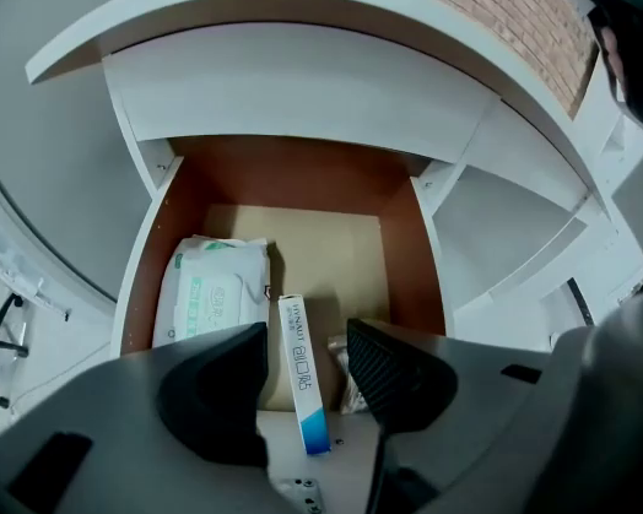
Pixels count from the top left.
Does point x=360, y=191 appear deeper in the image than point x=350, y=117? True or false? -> True
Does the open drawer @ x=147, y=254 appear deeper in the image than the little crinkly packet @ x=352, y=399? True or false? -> False
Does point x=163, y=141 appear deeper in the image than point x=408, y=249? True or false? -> False
